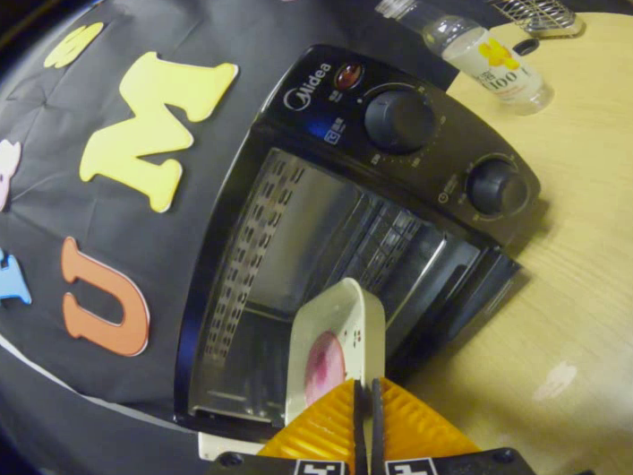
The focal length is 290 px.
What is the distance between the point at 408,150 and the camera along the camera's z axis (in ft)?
0.435

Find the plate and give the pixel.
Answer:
[346, 321]

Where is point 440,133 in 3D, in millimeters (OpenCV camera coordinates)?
(62, -64, 133)

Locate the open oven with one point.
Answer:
[360, 235]

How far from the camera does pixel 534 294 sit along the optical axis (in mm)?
157

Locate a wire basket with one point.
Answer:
[534, 6]

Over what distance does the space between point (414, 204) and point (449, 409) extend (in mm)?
191

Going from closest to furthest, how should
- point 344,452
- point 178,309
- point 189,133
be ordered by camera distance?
point 344,452 < point 189,133 < point 178,309

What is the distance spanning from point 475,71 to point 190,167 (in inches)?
19.99

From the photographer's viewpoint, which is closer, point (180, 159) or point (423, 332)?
point (423, 332)

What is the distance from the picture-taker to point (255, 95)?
0.483m

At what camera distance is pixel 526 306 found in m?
0.161

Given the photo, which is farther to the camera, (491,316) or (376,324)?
(491,316)

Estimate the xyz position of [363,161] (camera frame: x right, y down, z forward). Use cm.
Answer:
(2.2, -4.4, 13.9)

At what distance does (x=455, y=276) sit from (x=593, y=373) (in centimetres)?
12.7

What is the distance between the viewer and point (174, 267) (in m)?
0.582

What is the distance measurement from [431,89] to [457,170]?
55 millimetres

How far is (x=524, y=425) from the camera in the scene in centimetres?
11.3

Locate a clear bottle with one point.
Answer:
(491, 61)

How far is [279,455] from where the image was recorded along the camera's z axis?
0.068m

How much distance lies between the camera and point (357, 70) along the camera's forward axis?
0.388ft

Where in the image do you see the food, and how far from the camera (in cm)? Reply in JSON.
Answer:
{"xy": [323, 367], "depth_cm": 19.0}
